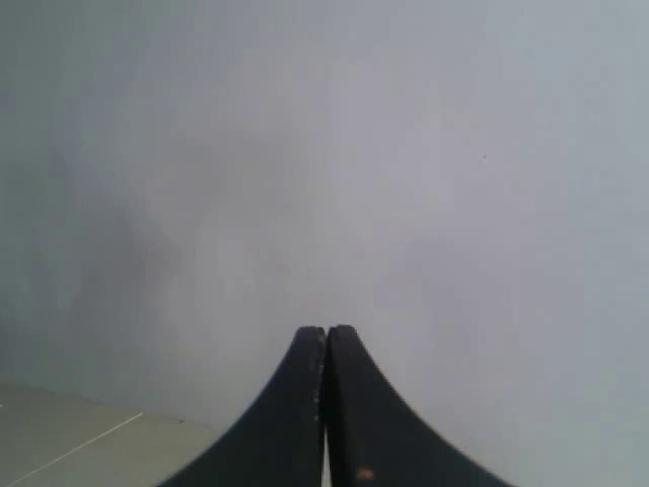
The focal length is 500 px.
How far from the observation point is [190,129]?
903 mm

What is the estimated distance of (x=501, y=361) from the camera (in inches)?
28.90

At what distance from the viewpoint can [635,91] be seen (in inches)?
23.11

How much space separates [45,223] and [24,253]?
127 mm

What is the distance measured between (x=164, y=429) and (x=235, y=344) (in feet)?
0.963

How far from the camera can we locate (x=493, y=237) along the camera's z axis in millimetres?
697

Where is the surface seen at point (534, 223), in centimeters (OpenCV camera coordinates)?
(28.1, -0.3, 66.9)

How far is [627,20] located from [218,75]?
0.592 m

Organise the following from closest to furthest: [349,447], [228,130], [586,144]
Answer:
1. [349,447]
2. [586,144]
3. [228,130]

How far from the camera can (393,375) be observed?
0.825 m

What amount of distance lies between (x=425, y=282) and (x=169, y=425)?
2.257 feet

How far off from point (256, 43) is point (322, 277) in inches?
15.58

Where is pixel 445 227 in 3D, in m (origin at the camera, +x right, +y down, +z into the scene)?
(0.177, 0.003, 0.724)

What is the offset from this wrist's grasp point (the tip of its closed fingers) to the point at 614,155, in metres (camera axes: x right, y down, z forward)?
(0.350, -0.118, 0.491)

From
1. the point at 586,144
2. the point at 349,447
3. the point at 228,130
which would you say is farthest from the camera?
the point at 228,130

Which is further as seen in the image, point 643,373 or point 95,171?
point 95,171

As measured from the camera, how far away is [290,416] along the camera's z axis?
3.08 inches

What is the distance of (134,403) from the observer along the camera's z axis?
1.168 meters

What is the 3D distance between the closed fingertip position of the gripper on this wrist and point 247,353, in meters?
0.876

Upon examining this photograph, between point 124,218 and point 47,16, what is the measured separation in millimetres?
428

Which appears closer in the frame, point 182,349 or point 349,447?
point 349,447

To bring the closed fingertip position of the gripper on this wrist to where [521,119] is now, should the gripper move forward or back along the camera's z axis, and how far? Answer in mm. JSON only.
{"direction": "forward", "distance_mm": 528}

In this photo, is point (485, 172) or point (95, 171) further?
point (95, 171)

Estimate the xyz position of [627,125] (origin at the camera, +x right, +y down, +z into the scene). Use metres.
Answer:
(0.360, -0.119, 0.598)

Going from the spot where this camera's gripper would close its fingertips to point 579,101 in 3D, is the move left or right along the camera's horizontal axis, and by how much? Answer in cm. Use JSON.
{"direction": "right", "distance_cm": 31.1}

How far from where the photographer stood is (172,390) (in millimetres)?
1084

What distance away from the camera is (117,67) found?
0.952m
